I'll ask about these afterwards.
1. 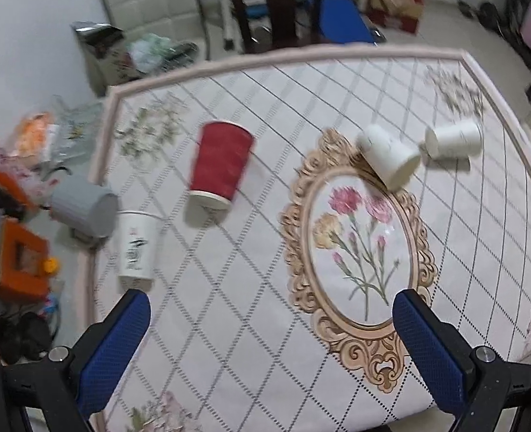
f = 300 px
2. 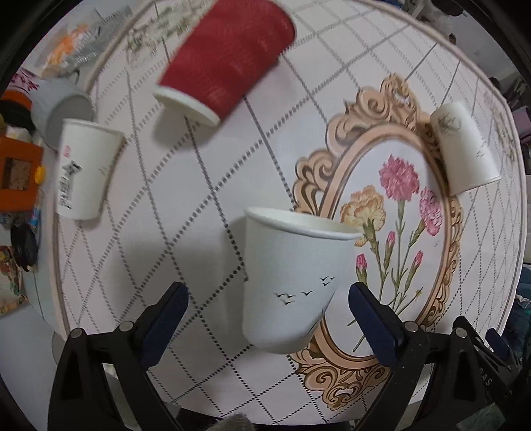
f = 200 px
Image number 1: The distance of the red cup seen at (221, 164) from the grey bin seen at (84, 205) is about 0.22 m.
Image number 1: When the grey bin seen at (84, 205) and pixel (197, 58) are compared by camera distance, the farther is pixel (197, 58).
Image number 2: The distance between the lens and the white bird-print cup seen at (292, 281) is 0.10 m.
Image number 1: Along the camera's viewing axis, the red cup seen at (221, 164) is 0.40 m out.
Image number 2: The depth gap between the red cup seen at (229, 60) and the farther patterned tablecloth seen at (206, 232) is 0.06 m.
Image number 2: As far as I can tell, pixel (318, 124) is 0.16 m from the camera.
